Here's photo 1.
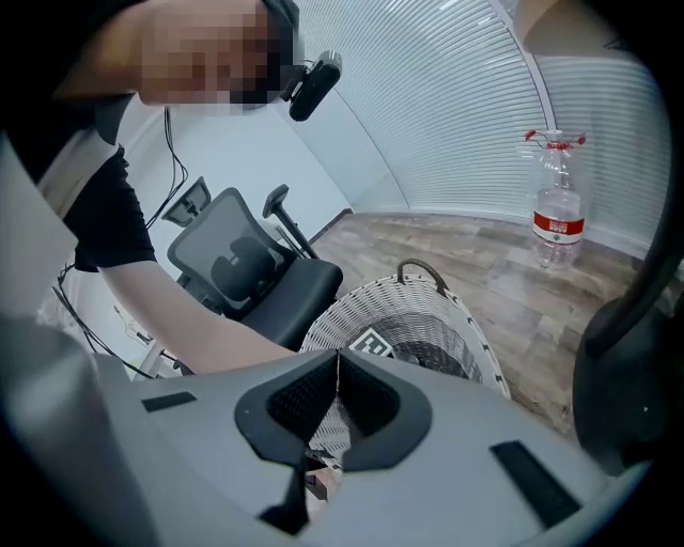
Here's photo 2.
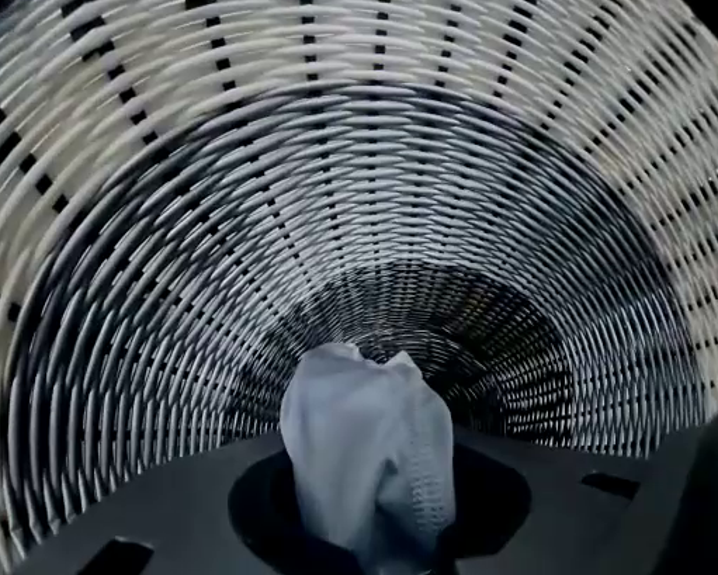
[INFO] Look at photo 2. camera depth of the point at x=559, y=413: 0.160 m
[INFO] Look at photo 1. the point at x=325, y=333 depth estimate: 0.452 m
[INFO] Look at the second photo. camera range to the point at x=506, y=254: 0.192 m
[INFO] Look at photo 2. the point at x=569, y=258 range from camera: 0.149 m
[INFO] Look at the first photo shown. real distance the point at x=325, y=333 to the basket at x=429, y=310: 0.295 m
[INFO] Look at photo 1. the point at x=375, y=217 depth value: 1.800 m
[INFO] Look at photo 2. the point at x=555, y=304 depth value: 0.181 m
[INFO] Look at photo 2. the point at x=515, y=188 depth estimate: 0.142 m
